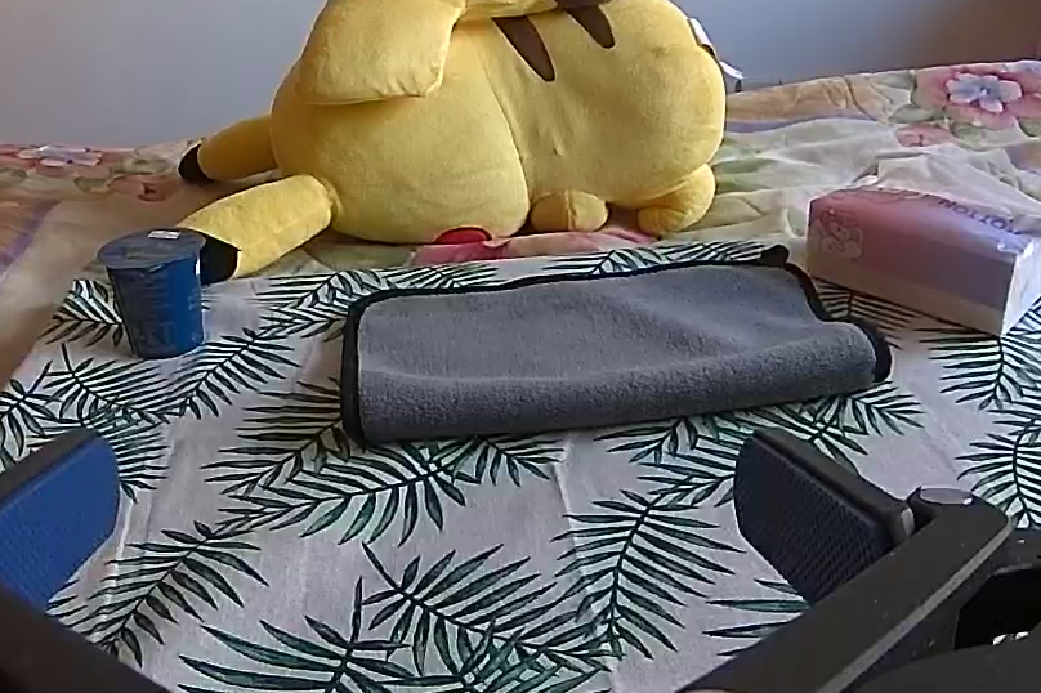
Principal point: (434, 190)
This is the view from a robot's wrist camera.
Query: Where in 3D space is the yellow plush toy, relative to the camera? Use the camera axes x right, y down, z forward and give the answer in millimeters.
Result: 53, -73, 750
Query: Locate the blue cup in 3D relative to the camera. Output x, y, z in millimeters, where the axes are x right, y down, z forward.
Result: -163, 46, 548
